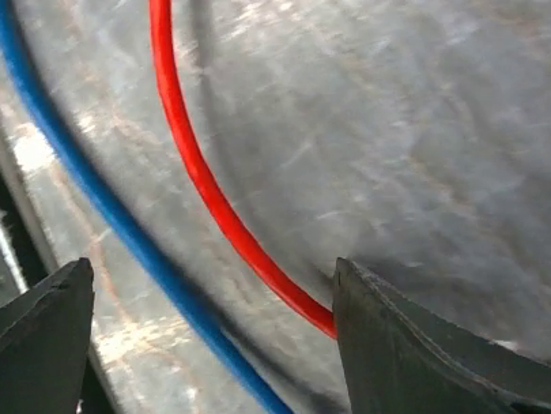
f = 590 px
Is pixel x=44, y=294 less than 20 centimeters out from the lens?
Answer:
yes
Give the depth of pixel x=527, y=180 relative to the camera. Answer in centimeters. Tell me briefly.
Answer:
Pixel x=527, y=180 sits 13.5 centimeters from the camera.
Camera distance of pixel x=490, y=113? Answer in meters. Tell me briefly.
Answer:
The distance between the lens and pixel x=490, y=113 is 0.134 meters.
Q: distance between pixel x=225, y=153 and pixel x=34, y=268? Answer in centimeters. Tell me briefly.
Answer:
The distance separating pixel x=225, y=153 and pixel x=34, y=268 is roughly 8.7 centimeters.
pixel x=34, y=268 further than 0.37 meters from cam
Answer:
no
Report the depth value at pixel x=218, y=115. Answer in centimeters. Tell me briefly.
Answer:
Pixel x=218, y=115 sits 15.8 centimeters from the camera.
